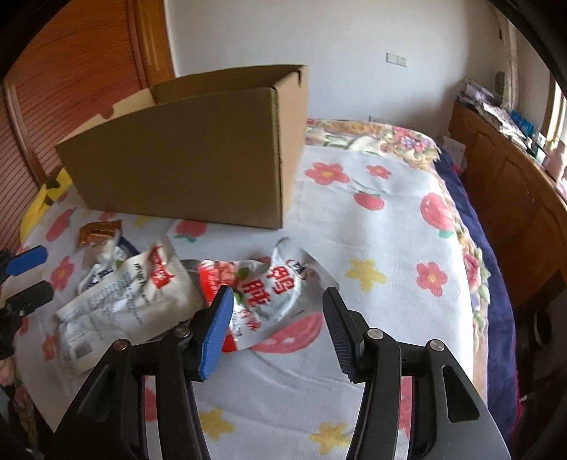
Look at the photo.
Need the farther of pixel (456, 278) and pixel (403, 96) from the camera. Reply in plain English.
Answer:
Of pixel (456, 278) and pixel (403, 96), the one farther from the camera is pixel (403, 96).
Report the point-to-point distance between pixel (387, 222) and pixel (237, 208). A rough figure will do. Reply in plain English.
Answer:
The vector from pixel (387, 222) to pixel (237, 208) has a length of 14 cm.
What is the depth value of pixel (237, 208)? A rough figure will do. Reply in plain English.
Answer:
The estimated depth of pixel (237, 208) from the camera is 18 cm.
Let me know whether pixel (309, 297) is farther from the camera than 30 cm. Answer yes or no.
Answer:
no
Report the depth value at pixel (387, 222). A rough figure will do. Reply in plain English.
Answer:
The camera sees pixel (387, 222) at a depth of 19 cm.
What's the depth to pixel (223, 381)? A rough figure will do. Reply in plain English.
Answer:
Along the camera's viewing axis, pixel (223, 381) is 11 cm out.
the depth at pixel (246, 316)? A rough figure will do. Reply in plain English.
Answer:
Pixel (246, 316) appears at a camera distance of 14 cm.
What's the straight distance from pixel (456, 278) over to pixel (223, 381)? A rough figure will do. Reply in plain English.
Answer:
The direct distance between pixel (456, 278) and pixel (223, 381) works out to 21 cm.
